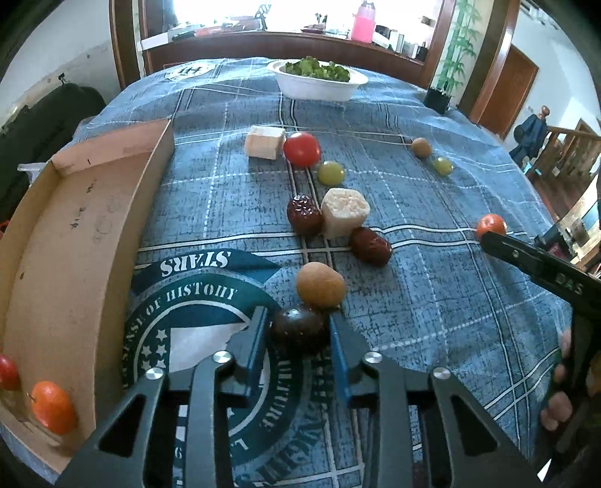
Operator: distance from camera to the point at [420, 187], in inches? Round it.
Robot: Approximately 8 in.
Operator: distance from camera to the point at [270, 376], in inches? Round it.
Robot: Approximately 4 in.
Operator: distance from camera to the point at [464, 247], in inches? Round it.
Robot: Approximately 7 in.
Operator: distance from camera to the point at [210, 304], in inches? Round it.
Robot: Approximately 5 in.
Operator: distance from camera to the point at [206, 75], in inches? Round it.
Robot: Approximately 14 in.
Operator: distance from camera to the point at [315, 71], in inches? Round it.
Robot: Approximately 10 in.
